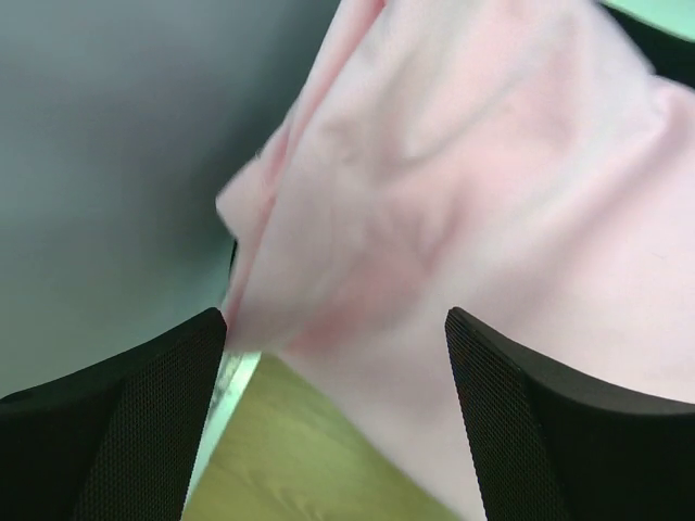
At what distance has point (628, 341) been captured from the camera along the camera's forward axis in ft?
0.601

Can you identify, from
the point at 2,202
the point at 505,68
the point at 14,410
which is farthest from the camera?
the point at 505,68

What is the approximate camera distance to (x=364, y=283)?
7.99 inches

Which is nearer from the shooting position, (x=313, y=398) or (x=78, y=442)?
(x=78, y=442)

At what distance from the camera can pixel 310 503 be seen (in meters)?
0.247

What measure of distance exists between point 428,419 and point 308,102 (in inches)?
5.88

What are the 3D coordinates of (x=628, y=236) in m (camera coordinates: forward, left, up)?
(0.184, -0.121, 0.013)

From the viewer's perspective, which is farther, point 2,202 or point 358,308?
point 358,308

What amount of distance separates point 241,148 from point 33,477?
158 mm

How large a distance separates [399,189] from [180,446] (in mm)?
132

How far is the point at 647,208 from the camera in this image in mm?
184

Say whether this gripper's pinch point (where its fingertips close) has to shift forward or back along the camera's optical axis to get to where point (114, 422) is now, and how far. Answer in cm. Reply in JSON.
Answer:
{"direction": "back", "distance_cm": 6.7}

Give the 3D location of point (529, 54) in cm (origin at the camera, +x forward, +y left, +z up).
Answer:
(18.1, -7.7, 9.1)

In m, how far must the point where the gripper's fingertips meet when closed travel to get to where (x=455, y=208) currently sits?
0.081

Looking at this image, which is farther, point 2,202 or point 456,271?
point 456,271

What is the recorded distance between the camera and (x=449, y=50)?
0.174m

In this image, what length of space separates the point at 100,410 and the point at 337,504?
20.4cm

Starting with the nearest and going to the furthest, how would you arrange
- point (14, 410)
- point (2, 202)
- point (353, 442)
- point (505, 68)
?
point (14, 410) → point (2, 202) → point (505, 68) → point (353, 442)

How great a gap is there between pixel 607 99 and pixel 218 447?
27.5 centimetres

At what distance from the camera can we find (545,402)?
0.076m

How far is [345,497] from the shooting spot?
24.4cm

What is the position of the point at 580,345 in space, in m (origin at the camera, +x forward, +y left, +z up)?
(0.186, -0.101, -0.035)

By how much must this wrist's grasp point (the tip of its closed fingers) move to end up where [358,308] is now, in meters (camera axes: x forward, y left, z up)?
(0.056, -0.010, -0.004)

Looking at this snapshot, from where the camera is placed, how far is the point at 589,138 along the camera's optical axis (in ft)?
0.606

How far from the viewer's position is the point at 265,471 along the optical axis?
0.251 meters

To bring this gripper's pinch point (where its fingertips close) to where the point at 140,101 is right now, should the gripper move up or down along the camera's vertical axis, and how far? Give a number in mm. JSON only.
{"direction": "up", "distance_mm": 70}

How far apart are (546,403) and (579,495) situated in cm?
1.5
